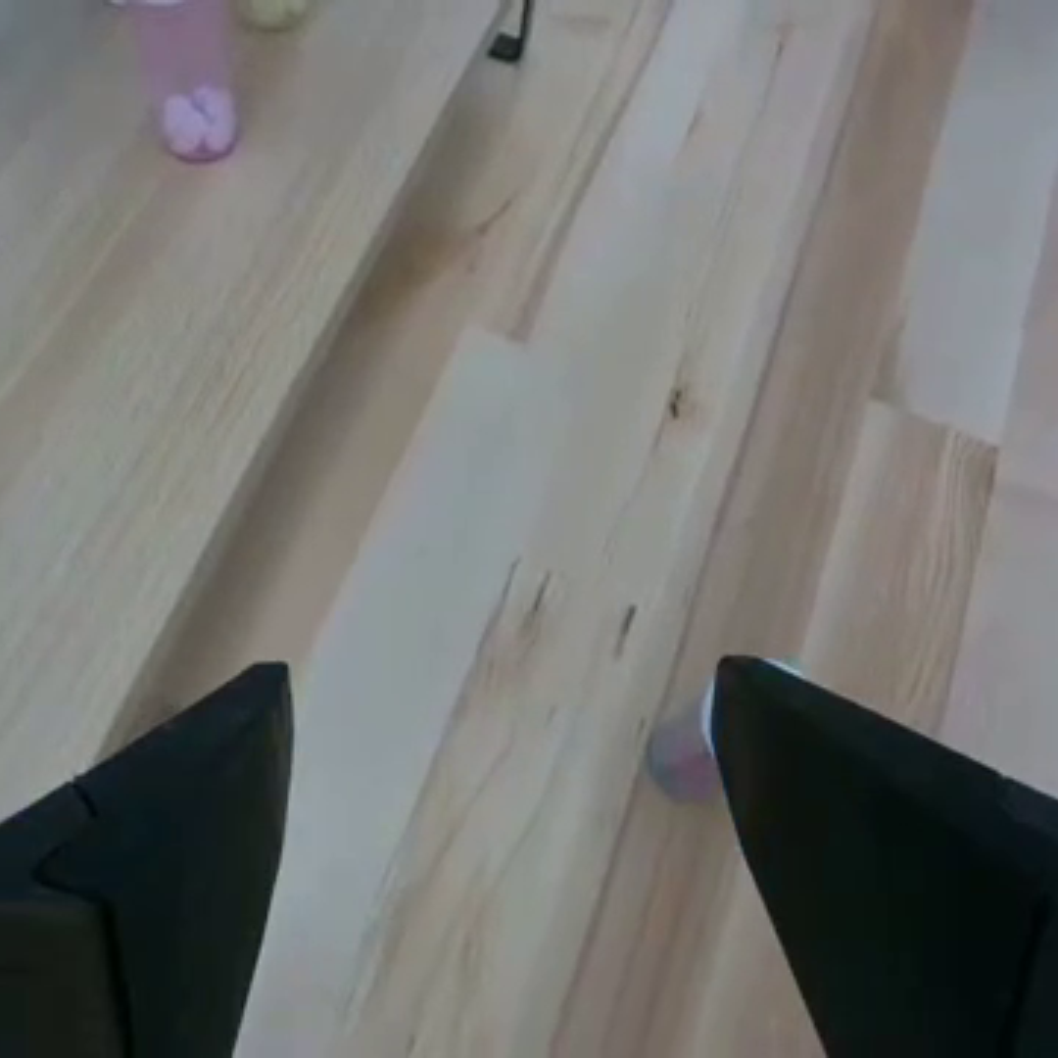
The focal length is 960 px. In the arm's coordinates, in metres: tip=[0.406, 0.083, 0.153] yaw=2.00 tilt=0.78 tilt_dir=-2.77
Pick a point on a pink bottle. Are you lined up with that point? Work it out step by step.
Pink bottle: pixel (174, 54)
Spot straight below the gripper: (426, 856)
Error right in the image ≈ -0.069 m
Error up in the image ≈ 0.188 m
Image right, in the arm's axes = (cos(yaw), sin(yaw)) = (cos(2.00), sin(2.00)) = (-0.416, 0.909)
Image up, in the arm's axes = (-sin(yaw), cos(yaw)) = (-0.909, -0.416)
Move = error right × image right + error up × image up = -0.069 × (-0.416, 0.909) + 0.188 × (-0.909, -0.416) = (-0.142, -0.141) m
Target = tip + move = (0.406, 0.083) + (-0.142, -0.141) = (0.264, -0.058) m
Distance to move = √((-0.142)² + (-0.141)²) = 0.200 m
Lined up (within 0.02 m)? 0.200 ≥ 0.02, so no
